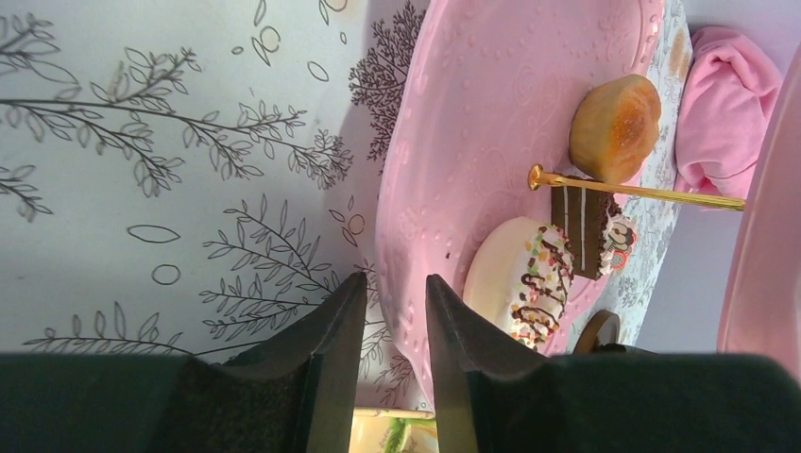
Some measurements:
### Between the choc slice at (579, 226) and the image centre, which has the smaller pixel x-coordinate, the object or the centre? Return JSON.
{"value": "the centre"}

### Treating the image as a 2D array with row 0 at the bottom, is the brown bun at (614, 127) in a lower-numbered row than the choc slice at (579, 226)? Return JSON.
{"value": "no"}

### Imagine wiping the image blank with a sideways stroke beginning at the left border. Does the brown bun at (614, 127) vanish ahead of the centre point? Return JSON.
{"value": "no"}

